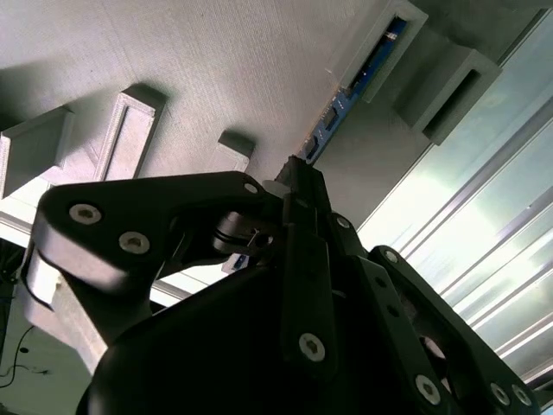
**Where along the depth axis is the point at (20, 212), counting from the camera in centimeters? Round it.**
21 centimetres

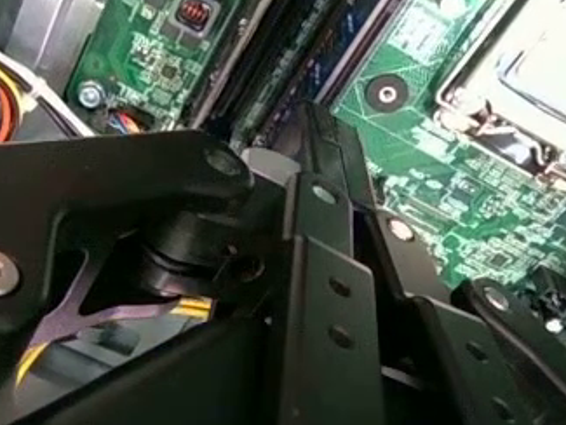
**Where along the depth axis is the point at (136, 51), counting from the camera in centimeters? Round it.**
19 centimetres

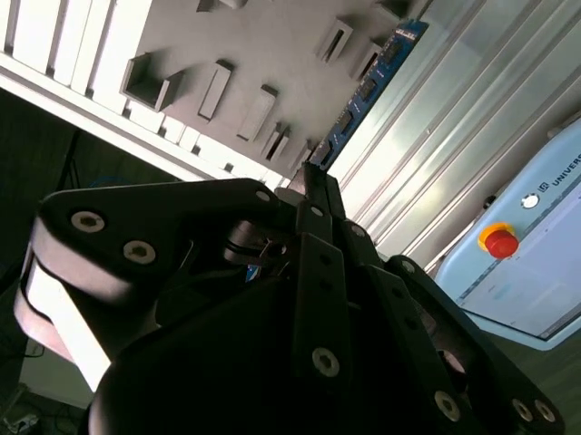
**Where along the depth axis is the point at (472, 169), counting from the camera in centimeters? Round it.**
39 centimetres

